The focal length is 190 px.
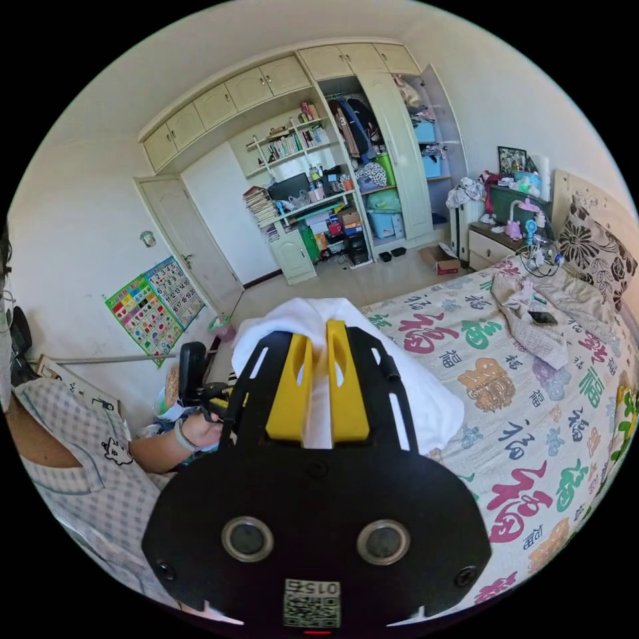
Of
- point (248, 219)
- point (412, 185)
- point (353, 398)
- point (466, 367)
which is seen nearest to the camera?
point (353, 398)

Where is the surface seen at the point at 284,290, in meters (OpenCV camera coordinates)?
(-0.424, -0.443, 2.398)

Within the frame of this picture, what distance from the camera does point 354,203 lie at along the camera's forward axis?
1.844 m

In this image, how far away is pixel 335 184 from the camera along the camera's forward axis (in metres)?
1.797

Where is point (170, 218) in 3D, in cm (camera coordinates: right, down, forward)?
(-175.1, -126.3, 162.2)

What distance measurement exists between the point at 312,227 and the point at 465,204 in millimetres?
1704

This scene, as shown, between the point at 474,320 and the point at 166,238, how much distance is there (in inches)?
102.87

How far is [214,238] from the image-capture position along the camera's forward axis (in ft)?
7.912

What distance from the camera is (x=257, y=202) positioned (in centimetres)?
174.4

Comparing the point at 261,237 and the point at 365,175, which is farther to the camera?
the point at 261,237

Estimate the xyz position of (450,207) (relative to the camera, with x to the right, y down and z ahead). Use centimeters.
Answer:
(120.4, -105.2, 124.0)

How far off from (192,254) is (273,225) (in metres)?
1.075

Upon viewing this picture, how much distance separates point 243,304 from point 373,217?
2.050m

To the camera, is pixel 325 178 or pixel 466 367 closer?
pixel 466 367

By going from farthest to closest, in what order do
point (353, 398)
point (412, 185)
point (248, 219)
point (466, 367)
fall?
point (248, 219) → point (412, 185) → point (466, 367) → point (353, 398)

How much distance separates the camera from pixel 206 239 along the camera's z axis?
2260 mm

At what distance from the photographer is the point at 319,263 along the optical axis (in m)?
2.682

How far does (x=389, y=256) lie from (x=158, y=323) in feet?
8.173

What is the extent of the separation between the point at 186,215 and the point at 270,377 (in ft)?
9.553

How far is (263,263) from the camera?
2743 millimetres

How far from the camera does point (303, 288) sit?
88.06 inches

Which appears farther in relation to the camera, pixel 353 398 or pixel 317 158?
pixel 317 158

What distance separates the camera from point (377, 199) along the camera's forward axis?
1794 mm
